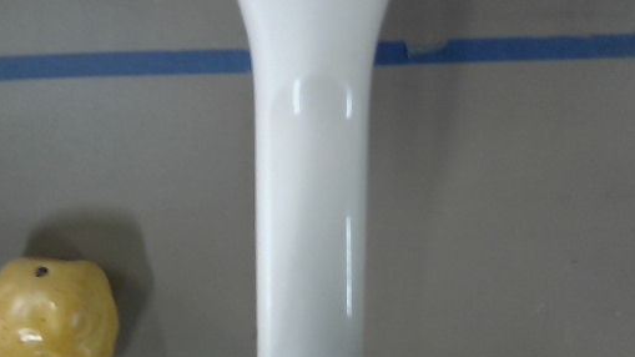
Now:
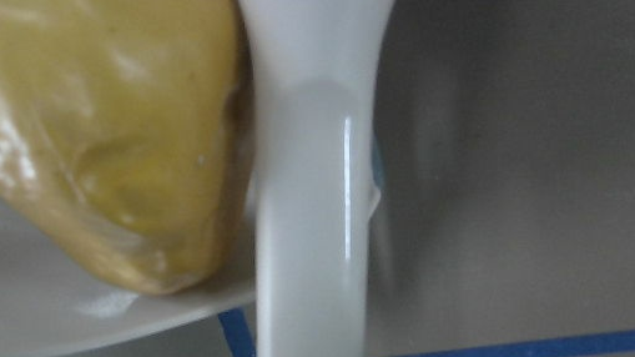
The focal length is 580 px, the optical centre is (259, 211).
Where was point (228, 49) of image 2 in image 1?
out of view
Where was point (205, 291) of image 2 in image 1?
out of view
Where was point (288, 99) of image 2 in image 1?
moved
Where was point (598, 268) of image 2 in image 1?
out of view
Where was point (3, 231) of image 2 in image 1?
out of view
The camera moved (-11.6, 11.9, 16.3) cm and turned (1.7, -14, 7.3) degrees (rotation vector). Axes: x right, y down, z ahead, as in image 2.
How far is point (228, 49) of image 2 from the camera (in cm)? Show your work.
Match in image 1: out of view, so can't triangulate
Depth by eye ≈ 10.9 cm
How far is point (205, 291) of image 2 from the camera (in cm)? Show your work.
Match in image 1: out of view, so can't triangulate
Depth by eye ≈ 18.3 cm
